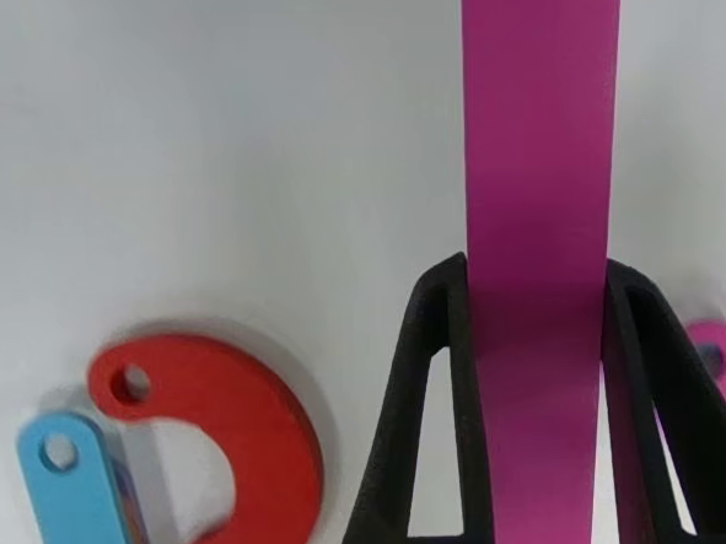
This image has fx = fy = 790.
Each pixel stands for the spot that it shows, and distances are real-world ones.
pixel (515, 199) ↔ pixel (208, 416) distance	11 cm
pixel (178, 177) depth beyond the strip at (541, 104)	9 cm
pixel (143, 349) distance to camera	19 cm
range to pixel (510, 193)	11 cm
pixel (208, 416) distance to camera	19 cm
estimated 3D distance, pixel (154, 267) to the strip at (541, 104)	12 cm
depth at pixel (154, 267)	20 cm
